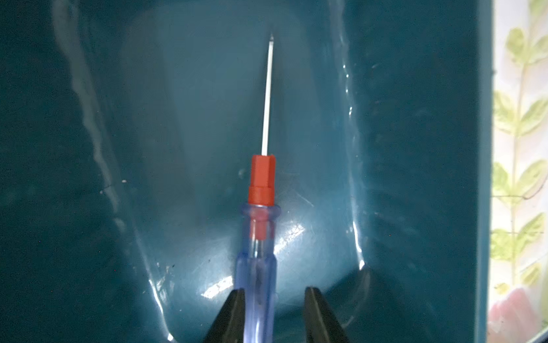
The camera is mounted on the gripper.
What's the distance from my viewpoint to the spot at column 513, row 50? Answer in inches. A rough figure will do.
I'd estimate 5 inches.
The spot at column 249, row 53: more than 2 inches from the lens or not? Write 1 for yes and 0 for no.
1
Find the depth of the spot at column 98, row 103. Answer in inches. A rough figure will do.
I'd say 4 inches.
What's the depth of the spot at column 318, row 143 in this frame? Answer in inches. A rough figure will do.
I'd say 5 inches.
Depth reading at the spot at column 346, row 91? Answer in inches. A rough figure will do.
5 inches.
